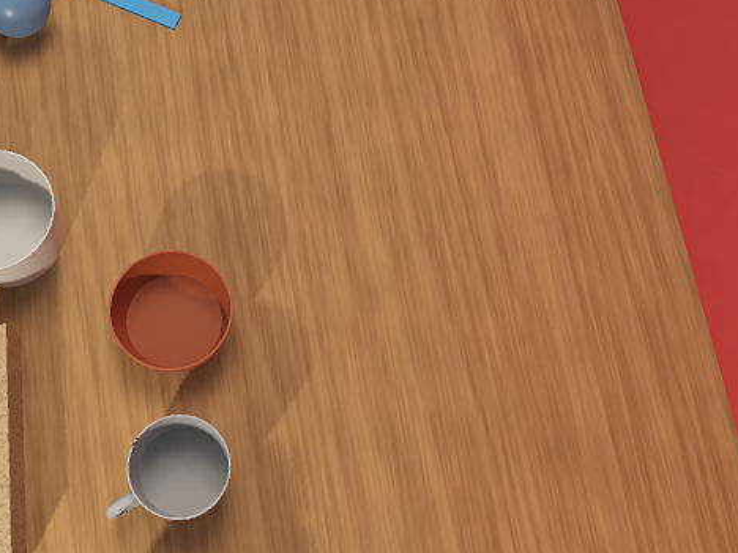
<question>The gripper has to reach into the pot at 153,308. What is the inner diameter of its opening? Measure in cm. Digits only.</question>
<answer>10.0</answer>
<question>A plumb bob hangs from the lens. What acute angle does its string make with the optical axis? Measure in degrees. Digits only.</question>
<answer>18</answer>
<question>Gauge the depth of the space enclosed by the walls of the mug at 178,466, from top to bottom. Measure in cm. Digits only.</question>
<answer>5.7</answer>
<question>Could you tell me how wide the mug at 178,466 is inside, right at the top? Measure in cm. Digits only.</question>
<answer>7.8</answer>
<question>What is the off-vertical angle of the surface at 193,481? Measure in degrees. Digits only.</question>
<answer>90</answer>
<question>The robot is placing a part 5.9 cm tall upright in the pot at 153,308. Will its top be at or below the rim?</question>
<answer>no</answer>
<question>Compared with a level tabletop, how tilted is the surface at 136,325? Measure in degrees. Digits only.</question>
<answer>1</answer>
